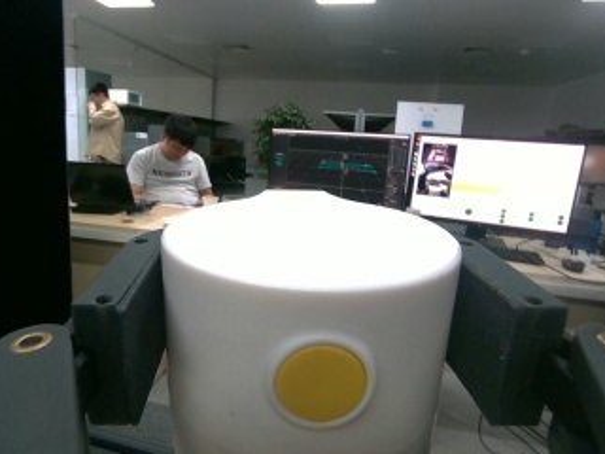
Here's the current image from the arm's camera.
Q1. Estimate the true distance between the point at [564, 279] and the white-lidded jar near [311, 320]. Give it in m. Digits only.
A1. 1.59

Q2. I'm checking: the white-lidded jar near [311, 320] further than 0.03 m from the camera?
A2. Yep.

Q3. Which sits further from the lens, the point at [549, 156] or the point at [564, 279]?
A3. point at [549, 156]

